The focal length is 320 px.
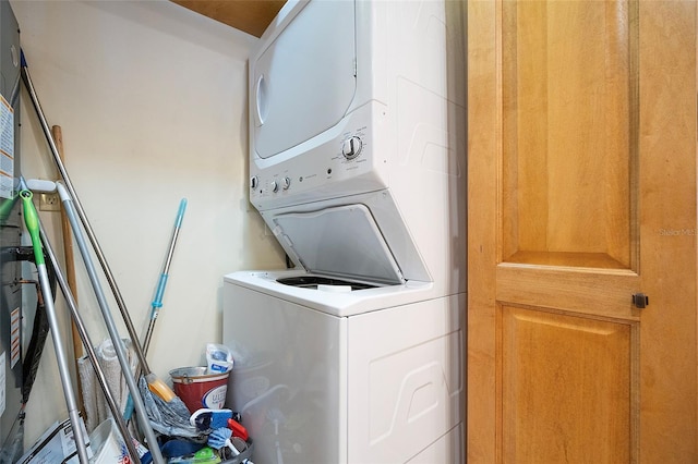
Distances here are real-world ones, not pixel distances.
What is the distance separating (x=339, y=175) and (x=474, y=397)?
0.92 m

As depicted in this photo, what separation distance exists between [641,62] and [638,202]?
1.14 feet

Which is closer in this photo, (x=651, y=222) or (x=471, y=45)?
(x=651, y=222)

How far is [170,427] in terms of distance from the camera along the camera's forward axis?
1345 millimetres

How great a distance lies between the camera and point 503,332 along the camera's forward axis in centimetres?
108

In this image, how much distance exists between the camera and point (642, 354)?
2.62 feet

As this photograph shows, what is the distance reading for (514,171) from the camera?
1051 mm

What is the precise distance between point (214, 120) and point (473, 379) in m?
1.82

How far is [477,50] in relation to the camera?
1112mm

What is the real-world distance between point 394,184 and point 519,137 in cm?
43

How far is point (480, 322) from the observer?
3.68ft

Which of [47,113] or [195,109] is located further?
[195,109]

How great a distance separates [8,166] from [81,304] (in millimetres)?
664

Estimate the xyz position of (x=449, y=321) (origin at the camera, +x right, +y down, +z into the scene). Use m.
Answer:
(0.40, 0.36, 1.27)

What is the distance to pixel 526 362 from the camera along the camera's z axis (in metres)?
1.02

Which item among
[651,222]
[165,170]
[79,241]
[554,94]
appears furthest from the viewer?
[165,170]

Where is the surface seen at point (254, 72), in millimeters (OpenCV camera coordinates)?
(-536, -908, 1813)

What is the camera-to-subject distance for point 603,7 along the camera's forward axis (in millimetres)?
869

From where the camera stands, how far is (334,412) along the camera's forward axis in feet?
2.99

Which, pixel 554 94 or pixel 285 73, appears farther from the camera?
pixel 285 73

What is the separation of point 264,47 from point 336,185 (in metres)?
1.04

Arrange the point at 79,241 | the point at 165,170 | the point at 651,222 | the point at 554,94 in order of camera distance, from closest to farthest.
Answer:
1. the point at 651,222
2. the point at 554,94
3. the point at 79,241
4. the point at 165,170

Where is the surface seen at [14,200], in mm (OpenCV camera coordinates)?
(-1272, -118, 1215)
